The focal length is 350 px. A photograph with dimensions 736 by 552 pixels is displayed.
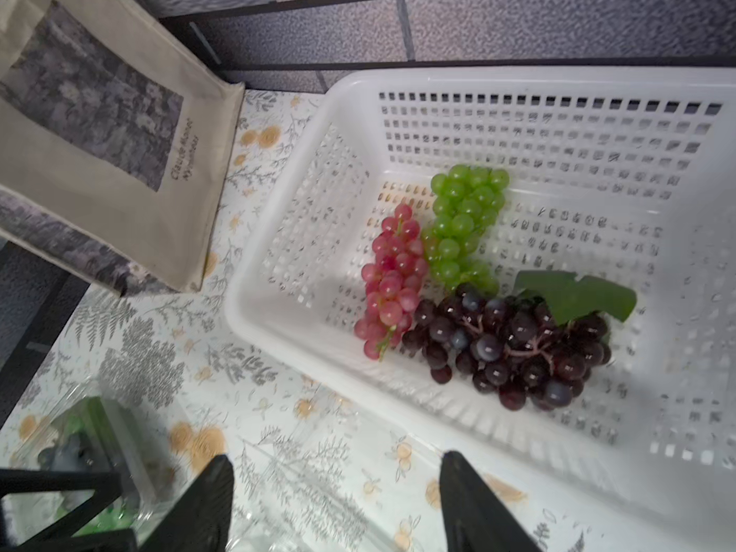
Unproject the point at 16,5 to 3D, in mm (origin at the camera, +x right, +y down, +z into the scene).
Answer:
(-374, -269, 333)

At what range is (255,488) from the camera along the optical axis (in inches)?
13.11

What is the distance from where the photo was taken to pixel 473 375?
0.940ft

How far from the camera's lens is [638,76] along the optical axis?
26.8 cm

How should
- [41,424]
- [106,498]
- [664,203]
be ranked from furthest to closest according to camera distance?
1. [41,424]
2. [664,203]
3. [106,498]

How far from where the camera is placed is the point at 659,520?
0.178 m

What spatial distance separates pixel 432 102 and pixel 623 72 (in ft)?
0.459

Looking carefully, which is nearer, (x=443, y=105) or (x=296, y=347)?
(x=296, y=347)

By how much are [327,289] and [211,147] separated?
0.311m

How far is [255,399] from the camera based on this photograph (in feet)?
1.205

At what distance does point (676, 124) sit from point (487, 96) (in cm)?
13.2

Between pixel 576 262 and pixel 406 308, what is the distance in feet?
0.496

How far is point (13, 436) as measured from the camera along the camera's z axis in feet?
1.472

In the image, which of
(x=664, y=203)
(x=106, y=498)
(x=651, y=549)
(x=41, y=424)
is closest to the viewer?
(x=651, y=549)

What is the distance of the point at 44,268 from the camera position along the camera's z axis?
51.4 cm

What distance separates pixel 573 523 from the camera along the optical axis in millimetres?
266

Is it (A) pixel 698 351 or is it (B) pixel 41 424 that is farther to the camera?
(B) pixel 41 424

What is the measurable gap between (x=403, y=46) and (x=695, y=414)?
0.422 m

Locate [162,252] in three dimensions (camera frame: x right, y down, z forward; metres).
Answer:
(-0.257, -0.028, 0.415)

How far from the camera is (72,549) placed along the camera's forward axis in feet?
0.506

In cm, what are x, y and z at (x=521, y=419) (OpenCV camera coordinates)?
(11.9, 10.5, 29.4)

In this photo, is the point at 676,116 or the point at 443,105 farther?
the point at 443,105

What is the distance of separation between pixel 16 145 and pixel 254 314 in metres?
0.278
